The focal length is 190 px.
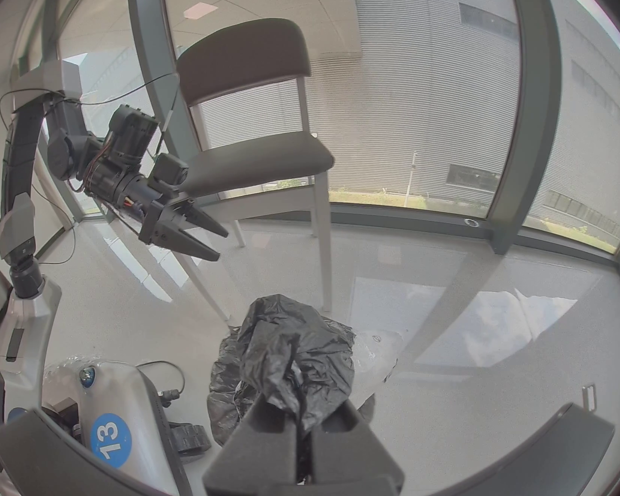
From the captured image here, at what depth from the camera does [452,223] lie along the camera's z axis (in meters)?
0.74

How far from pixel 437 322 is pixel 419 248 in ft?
1.08

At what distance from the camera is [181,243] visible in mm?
211

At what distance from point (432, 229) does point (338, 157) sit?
1.696ft

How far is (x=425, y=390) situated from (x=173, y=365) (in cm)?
71.8

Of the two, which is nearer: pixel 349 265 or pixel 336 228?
pixel 349 265

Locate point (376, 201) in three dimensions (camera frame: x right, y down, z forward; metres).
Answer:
(0.308, -0.216, 0.874)

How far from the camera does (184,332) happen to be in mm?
544

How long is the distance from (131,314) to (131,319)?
0.03m

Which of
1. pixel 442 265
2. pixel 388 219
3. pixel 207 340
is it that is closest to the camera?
pixel 207 340

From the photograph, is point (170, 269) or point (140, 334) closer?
point (140, 334)

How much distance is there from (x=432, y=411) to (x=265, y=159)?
2.106 ft

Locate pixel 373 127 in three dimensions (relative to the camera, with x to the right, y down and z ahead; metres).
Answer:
(0.249, -0.466, 0.670)

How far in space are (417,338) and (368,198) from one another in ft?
2.06

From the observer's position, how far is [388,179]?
0.79 m

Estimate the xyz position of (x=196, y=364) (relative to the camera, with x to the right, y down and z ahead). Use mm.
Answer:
(-334, 344, 461)

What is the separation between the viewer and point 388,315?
1.765 ft

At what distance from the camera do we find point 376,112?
63.0 centimetres

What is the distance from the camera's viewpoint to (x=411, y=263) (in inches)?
26.74

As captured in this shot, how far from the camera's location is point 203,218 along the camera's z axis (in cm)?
27.9

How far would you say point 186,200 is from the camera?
0.834ft

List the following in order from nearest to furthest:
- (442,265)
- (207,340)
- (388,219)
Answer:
(207,340), (442,265), (388,219)

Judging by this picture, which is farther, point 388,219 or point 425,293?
point 388,219
